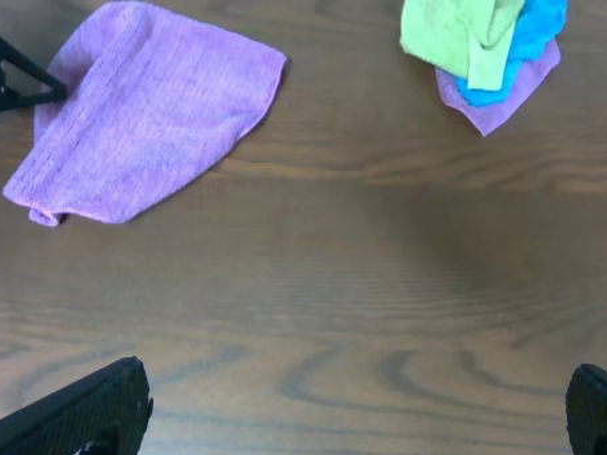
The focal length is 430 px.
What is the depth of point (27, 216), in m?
0.429
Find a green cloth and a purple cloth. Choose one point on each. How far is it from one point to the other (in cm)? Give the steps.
Green cloth: at (456, 31), depth ~ 48.6 cm
Purple cloth: at (486, 118), depth ~ 51.5 cm
Gap in the image plane ~ 9.9 cm
Depth gap = 51.5 - 48.6 = 2.9 cm
Straight-line distance = sqrt(gap in the image plane**2 + depth gap**2) = sqrt(9.9**2 + 2.9**2) = 10.3 cm
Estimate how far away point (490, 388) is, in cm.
41.3
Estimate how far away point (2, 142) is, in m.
0.455
